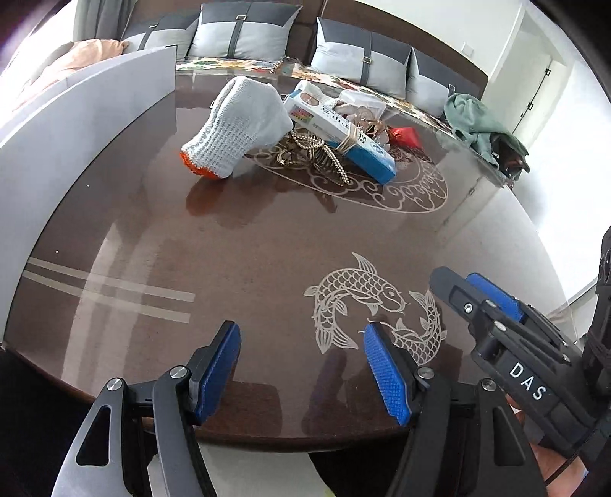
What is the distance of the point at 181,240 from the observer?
0.487 feet

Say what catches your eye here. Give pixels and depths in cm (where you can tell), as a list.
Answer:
- gold chain (317, 153)
- blue-and-white box (340, 134): 20.6 cm
- orange cuff (202, 171): 15.9 cm
- grey container wall (76, 126)

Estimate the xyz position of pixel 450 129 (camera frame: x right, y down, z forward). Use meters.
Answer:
(0.890, -0.800, 1.003)

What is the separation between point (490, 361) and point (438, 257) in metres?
0.155

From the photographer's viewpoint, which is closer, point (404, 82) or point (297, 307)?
point (297, 307)

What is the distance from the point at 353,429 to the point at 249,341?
0.079 meters

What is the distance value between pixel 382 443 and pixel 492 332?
10.6 cm

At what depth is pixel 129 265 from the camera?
0.128m

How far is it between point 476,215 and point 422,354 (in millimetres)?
282

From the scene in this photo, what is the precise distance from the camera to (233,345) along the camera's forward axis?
10.6 centimetres

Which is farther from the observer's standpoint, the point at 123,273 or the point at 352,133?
the point at 352,133

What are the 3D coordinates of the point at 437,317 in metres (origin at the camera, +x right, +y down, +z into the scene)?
(0.111, 0.042, 0.163)

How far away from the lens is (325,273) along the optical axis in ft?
0.527

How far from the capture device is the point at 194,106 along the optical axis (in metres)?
0.273

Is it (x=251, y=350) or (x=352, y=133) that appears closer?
(x=251, y=350)

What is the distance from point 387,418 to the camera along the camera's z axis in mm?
114

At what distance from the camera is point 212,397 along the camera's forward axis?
0.072 meters

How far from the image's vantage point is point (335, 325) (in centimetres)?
14.2
